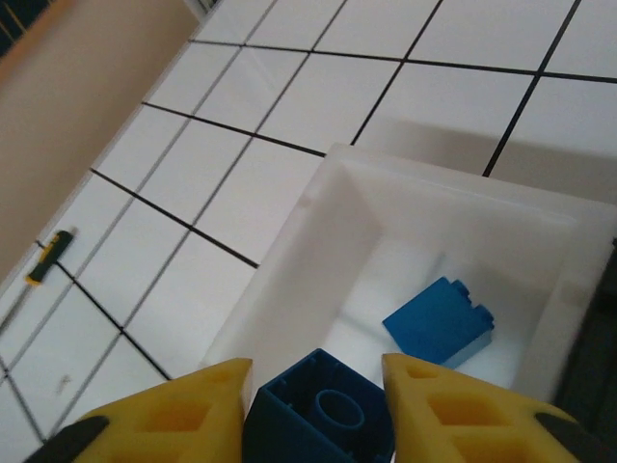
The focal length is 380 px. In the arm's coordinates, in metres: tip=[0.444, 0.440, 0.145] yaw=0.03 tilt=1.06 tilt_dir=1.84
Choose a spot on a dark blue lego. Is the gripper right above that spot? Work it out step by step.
Dark blue lego: at (323, 413)
Going straight down, the gripper lands at: (328, 381)
Gap right in the image ~ 0.003 m
Gap up in the image ~ -0.009 m
Image right, in the arm's axes = (cos(yaw), sin(yaw)) = (cos(0.03), sin(0.03)) = (1.000, 0.030)
Image up, in the arm's axes = (-sin(yaw), cos(yaw)) = (-0.030, 1.000)
Move = gap right * image right + gap up * image up = 0.003 * (1.000, 0.030) + (-0.009) * (-0.030, 1.000) = (0.003, -0.009) m
Goal = tip + move = (0.444, 0.440) + (0.003, -0.009) = (0.447, 0.431) m
Length of the move = sqrt(0.003**2 + (-0.009)**2) = 0.009 m
Lined up (within 0.02 m)? 0.009 < 0.02, so yes
